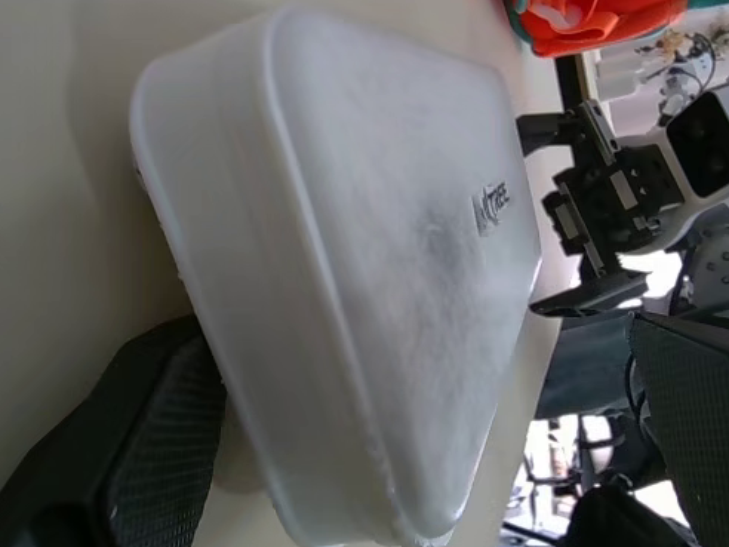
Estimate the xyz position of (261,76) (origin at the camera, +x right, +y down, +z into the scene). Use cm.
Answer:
(-1.2, -2.3, 6.8)

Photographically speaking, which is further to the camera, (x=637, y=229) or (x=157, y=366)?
(x=637, y=229)

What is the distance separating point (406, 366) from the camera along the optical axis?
8.0cm

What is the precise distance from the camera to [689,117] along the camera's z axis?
0.884ft

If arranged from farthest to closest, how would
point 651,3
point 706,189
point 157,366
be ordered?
point 651,3
point 706,189
point 157,366

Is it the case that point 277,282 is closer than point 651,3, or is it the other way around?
point 277,282

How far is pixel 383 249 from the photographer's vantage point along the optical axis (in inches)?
3.36

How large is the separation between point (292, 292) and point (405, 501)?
0.108 ft

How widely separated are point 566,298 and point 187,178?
9.14 inches

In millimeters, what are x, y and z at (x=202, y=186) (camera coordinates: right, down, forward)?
(-20, -11, 74)

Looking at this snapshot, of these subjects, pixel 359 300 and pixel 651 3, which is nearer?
pixel 359 300

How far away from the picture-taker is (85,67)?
0.09 m

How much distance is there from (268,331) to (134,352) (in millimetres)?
18

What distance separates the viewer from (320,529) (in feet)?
0.28

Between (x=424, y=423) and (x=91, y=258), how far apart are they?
5.1 cm

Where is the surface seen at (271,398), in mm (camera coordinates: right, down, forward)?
(-12, 16, 77)

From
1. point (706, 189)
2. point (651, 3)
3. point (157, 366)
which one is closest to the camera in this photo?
point (157, 366)

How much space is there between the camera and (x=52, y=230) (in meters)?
0.08

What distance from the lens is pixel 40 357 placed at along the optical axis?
0.244 ft

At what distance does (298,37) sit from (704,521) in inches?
3.31

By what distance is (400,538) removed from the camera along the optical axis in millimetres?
82

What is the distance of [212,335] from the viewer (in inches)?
3.05
